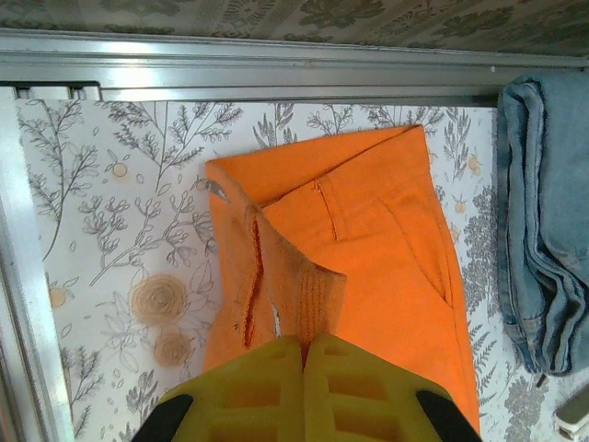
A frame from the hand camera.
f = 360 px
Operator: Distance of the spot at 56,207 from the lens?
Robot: 227 mm
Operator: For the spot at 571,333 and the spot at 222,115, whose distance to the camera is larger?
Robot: The spot at 571,333
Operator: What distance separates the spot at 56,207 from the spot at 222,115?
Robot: 125 mm
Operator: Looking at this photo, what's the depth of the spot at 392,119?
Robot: 323 mm
